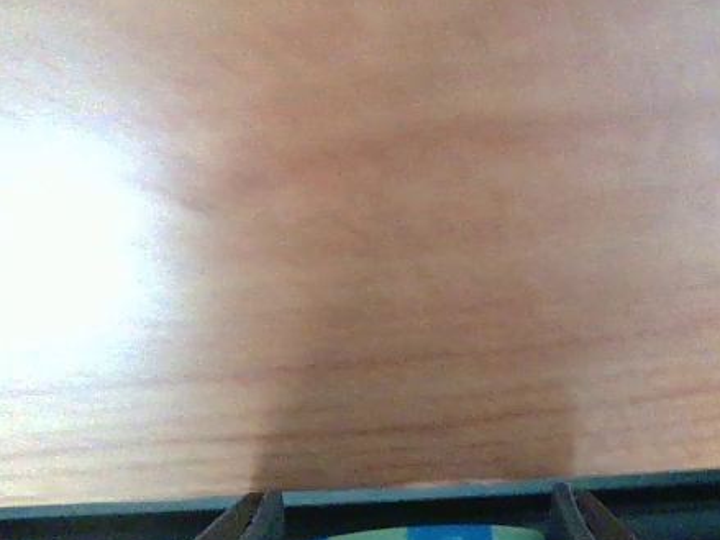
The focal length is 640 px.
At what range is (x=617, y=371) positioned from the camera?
87 mm

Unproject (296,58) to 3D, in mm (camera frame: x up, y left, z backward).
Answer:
(22, 7, -70)

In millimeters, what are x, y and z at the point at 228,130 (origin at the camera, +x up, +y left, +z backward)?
(15, 14, -73)

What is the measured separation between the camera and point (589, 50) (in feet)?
0.22

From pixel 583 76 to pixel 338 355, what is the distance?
0.05 meters

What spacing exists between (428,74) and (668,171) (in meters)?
0.03

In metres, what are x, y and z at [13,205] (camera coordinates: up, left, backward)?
(0.007, 0.040, -0.077)

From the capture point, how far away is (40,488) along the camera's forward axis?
0.318 feet

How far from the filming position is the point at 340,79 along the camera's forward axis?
70 millimetres

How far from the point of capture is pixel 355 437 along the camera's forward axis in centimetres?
9.2

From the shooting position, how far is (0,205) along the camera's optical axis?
0.254ft

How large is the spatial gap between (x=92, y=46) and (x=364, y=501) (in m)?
0.08

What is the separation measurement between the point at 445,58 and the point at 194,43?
2.6 cm

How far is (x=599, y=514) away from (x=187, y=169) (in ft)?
0.21

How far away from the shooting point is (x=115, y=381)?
88 mm

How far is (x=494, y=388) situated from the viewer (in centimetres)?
8.8

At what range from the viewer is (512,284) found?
0.266 ft

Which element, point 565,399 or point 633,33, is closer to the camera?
point 633,33

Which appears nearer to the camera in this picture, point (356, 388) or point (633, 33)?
point (633, 33)

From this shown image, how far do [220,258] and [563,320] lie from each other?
0.147 ft
